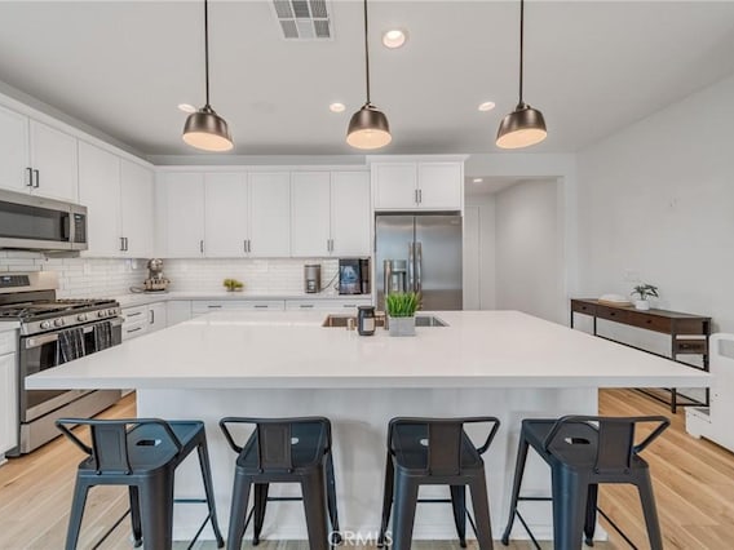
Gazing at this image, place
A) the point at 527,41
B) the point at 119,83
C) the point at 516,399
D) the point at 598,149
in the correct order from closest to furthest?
1. the point at 516,399
2. the point at 527,41
3. the point at 119,83
4. the point at 598,149

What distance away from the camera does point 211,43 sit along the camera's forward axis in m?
2.25

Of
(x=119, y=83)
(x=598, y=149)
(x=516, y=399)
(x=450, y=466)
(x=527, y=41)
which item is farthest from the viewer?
(x=598, y=149)

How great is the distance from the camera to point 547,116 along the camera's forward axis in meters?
3.52

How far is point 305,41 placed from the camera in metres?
2.26

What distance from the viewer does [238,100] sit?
3025mm

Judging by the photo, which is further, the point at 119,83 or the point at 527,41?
the point at 119,83

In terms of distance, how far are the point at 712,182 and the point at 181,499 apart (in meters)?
4.26

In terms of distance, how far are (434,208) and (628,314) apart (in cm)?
210

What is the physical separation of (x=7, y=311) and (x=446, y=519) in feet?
9.76

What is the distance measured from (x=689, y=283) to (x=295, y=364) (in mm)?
3560

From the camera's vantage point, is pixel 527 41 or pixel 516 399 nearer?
pixel 516 399

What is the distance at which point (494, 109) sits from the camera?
10.8 ft

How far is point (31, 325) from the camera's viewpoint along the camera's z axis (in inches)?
90.3

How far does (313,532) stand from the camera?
3.90 ft

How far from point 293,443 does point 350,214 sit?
3.26 meters

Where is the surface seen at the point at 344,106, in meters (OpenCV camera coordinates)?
(-0.21, -1.50, 3.18)

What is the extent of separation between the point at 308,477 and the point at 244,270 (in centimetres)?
371

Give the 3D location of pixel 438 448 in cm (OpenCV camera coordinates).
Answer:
(23, 57, 117)

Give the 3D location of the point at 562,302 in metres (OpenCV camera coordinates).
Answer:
(2.60, 0.37, 4.81)

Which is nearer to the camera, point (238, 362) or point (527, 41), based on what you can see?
point (238, 362)

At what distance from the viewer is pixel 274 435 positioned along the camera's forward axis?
1168 millimetres

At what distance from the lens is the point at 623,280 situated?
393 cm
